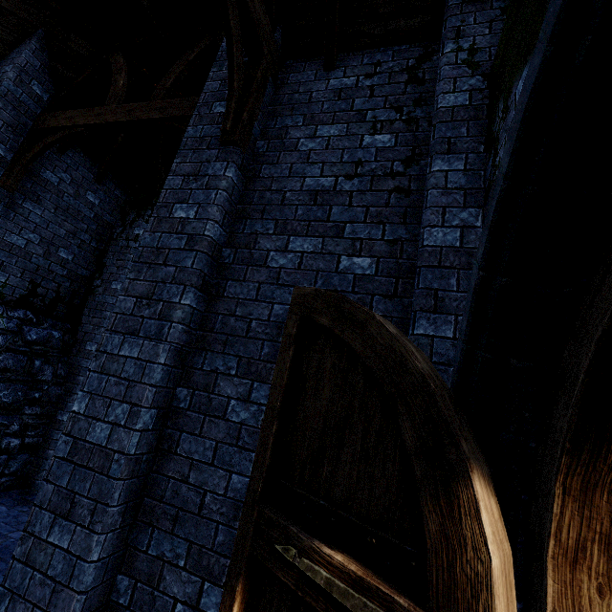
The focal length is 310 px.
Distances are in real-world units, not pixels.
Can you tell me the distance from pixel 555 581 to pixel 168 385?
2.79 meters

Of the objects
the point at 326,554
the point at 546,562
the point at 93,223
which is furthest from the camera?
the point at 93,223

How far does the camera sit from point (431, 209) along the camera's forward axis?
2568mm

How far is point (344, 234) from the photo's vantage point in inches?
119

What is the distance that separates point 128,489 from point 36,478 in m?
5.56

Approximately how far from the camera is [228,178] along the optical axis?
3.32 m

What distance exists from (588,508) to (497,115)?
2.59 m

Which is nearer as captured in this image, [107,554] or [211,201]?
[107,554]

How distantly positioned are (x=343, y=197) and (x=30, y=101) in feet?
22.5

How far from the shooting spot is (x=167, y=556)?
245 centimetres

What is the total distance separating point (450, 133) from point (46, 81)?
7802mm

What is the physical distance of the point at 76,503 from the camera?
2.47m

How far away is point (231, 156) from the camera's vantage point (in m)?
3.40

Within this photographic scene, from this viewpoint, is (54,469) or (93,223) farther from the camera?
(93,223)

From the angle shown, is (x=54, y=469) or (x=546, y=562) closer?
(x=546, y=562)

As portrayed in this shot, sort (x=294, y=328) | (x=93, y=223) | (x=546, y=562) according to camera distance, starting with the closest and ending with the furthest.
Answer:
(x=546, y=562) < (x=294, y=328) < (x=93, y=223)

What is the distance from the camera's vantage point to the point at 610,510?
3.31 feet

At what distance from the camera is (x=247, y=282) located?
3.13 metres

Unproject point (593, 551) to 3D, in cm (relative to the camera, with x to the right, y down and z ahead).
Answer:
(96, 82, 102)

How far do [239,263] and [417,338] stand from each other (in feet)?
6.36

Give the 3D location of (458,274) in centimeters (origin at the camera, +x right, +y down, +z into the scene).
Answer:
(116, -24, 233)

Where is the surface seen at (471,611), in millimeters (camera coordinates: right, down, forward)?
(524, 965, 967)

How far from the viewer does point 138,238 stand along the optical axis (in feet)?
25.0
